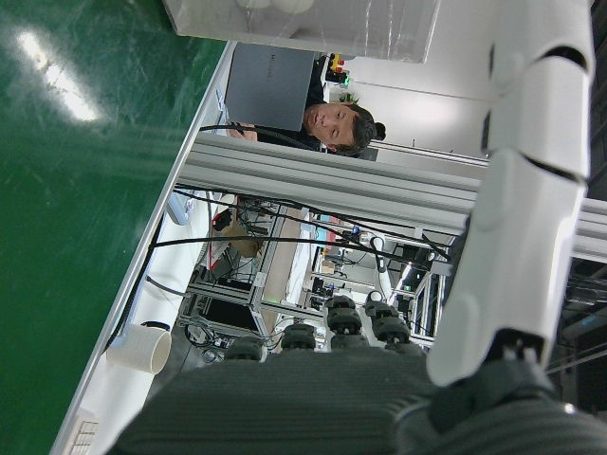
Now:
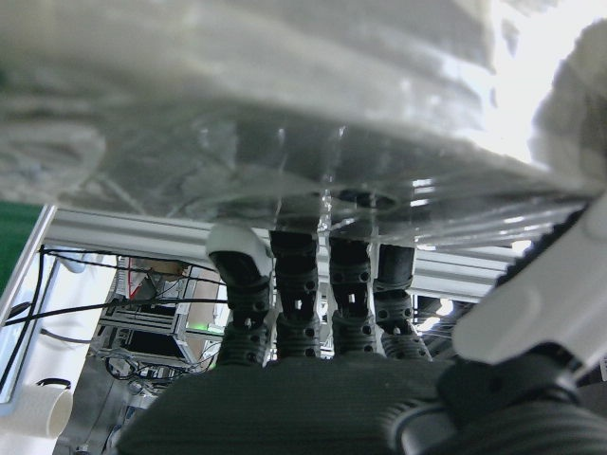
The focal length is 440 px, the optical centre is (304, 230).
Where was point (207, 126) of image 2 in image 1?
out of view
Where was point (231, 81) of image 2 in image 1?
out of view
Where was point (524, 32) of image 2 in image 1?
out of view
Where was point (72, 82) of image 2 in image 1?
out of view
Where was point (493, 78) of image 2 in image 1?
out of view
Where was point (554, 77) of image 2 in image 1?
out of view
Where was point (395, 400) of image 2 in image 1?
on the gripper
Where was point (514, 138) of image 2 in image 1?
out of view
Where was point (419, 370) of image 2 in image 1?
on the gripper
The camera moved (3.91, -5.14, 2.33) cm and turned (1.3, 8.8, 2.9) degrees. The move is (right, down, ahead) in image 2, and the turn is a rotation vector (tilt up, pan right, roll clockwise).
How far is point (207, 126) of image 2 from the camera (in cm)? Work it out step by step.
Same point in image 1: out of view, so can't triangulate
Estimated depth ≈ 8.0 cm
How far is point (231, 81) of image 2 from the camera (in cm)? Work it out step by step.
Same point in image 1: out of view, so can't triangulate
Estimated depth ≈ 7.1 cm
